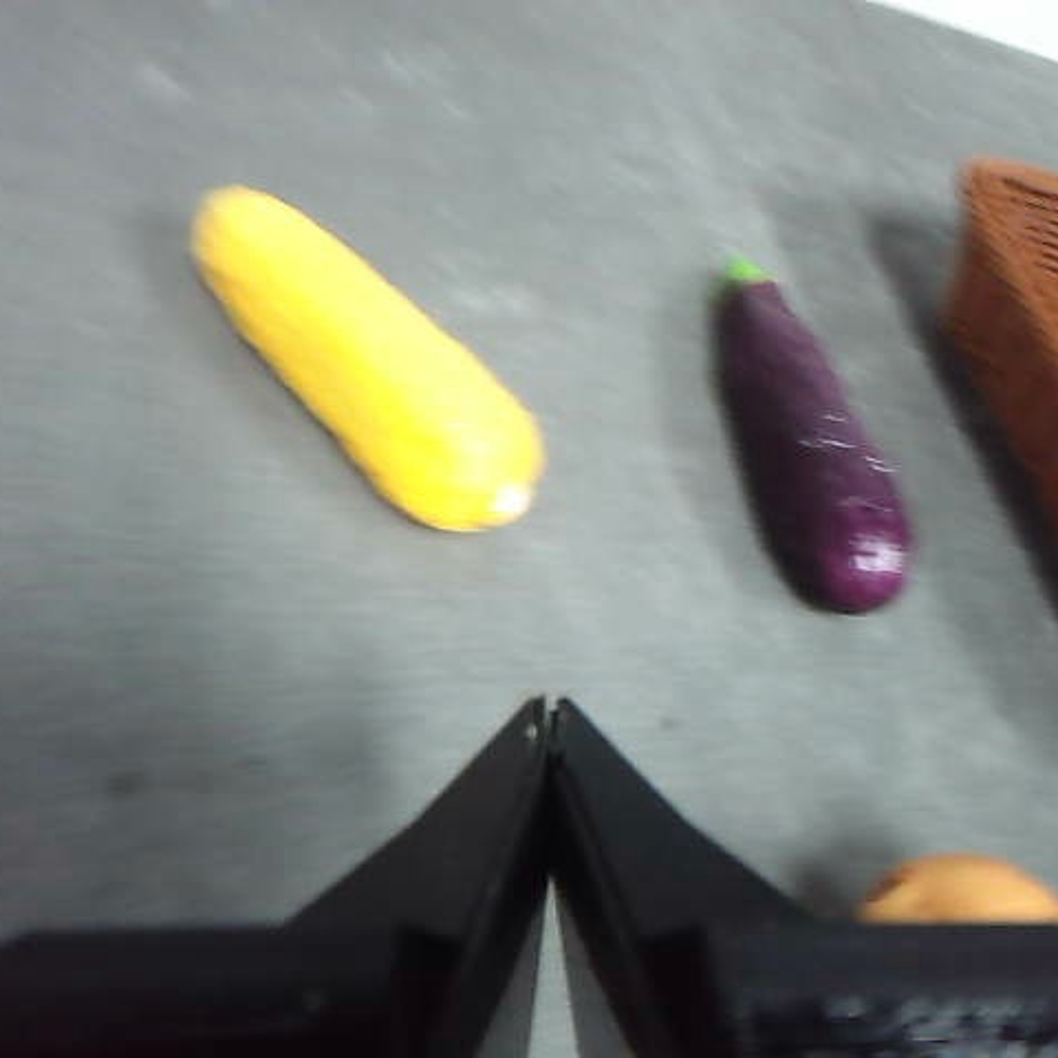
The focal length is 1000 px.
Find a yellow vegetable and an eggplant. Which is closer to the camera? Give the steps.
Yellow vegetable: pixel (426, 419), depth ≈ 28.2 cm
Eggplant: pixel (823, 490), depth ≈ 33.4 cm
Depths: 28.2 < 33.4
Closer: yellow vegetable
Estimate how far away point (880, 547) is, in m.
0.33
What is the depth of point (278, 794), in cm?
24.1
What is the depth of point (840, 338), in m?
0.45
